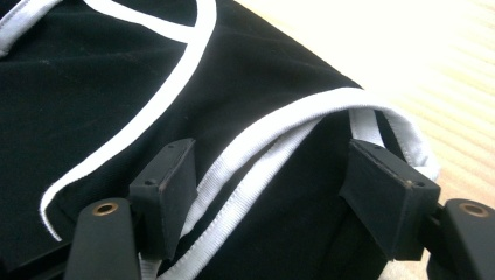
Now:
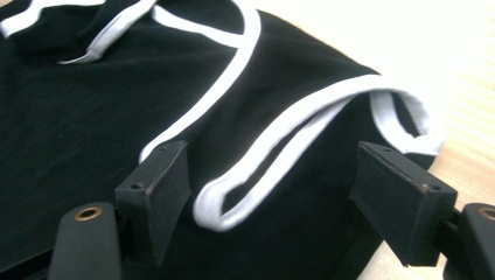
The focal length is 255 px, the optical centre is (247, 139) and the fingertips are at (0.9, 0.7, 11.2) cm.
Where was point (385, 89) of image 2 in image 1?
[368, 105]
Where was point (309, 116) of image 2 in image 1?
[280, 134]
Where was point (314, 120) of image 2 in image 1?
[284, 140]
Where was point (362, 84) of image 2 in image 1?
[342, 98]
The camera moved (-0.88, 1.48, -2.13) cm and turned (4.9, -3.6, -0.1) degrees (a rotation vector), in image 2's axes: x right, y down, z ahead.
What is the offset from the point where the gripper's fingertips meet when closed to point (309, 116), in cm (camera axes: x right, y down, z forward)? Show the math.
Match in image 1: (280, 134)
Lens distortion: small
With the camera's turn undone = (280, 134) rotated by (-4.9, 3.6, 0.1) degrees = (297, 156)
Parallax in y = 156 - 116 = 40 px
Pixels from centre = 156 - 139 = 17 px
Depth = (focal length · move down - pixels from centre · move ahead) / parallax = (255 · 1.48 - 17 · (-2.13)) / 40 = (377.4 - (-36.21)) / 40 = 413.61 / 40 = 10.3 cm
Right of the camera = (x - centre x) · depth / focal length = (309 - 247) · 10.3 / 255 = 2.5 cm
Down from the camera = (y - centre y) · depth / focal length = (116 - 139) · 10.3 / 255 = -0.9 cm
Offset = (right, down, depth) - fingertips = (2.5, -0.9, 10.3) - (0.9, 0.7, 11.2) = (1.6, -1.6, -0.9) cm
If I closed now, would that point be between the fingertips? no
